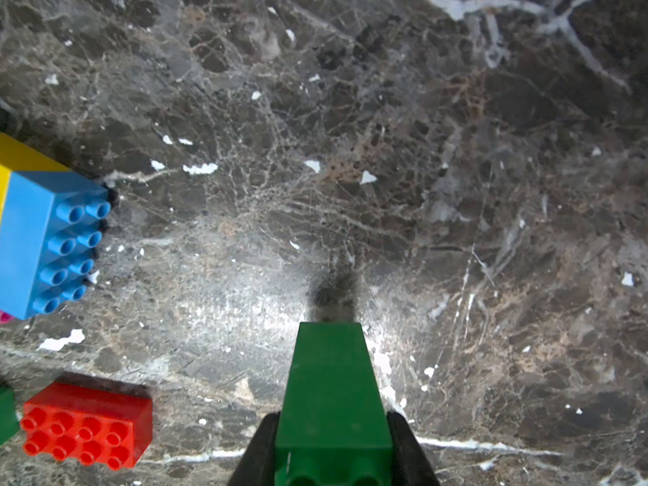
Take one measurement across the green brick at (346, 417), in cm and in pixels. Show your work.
True size ≈ 3.0 cm
Edges: (280, 416), (385, 419)
Apparent size = sqrt((385 - 280)^2 + (419 - 416)^2) = 105 px
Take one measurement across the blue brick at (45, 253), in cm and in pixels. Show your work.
True size ≈ 6.7 cm
Edges: (30, 316), (65, 172)
Apparent size = sqrt((65 - 30)^2 + (316 - 172)^2) = 148 px
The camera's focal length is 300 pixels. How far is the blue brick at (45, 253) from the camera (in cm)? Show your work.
Distance = focal length * true size / apparent size = 300 * 6.7 / 148 = 13.6 cm
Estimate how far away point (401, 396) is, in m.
0.18
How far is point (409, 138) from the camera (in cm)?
14.4
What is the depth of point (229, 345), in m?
0.17
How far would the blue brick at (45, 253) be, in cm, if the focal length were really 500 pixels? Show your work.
Distance = focal length * true size / apparent size = 500 * 6.7 / 148 = 22.6 cm
